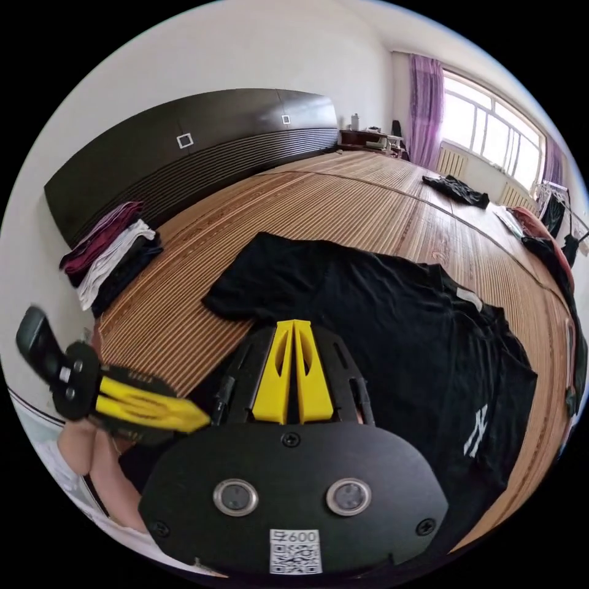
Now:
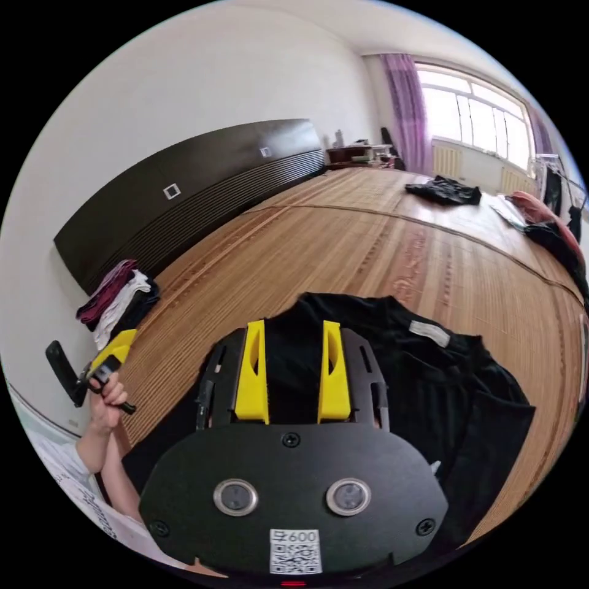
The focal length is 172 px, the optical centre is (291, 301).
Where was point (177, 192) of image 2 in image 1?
[190, 143]
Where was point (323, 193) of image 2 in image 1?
[344, 168]
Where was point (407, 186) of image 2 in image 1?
[424, 177]
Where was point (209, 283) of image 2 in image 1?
[235, 232]
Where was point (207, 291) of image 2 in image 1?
[233, 239]
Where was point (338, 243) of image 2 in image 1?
[376, 212]
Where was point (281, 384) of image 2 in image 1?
[357, 333]
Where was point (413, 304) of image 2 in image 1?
[449, 272]
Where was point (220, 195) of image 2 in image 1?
[233, 153]
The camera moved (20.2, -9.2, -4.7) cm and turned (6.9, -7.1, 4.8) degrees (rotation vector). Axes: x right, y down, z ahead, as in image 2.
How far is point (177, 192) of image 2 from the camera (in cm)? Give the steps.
Match in image 1: (190, 143)
Lens distortion: too large to triangulate
Depth by eye ~ 101.8 cm
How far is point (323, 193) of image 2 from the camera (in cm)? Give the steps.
Match in image 1: (344, 168)
Lens distortion: too large to triangulate
Depth by eye ~ 109.3 cm
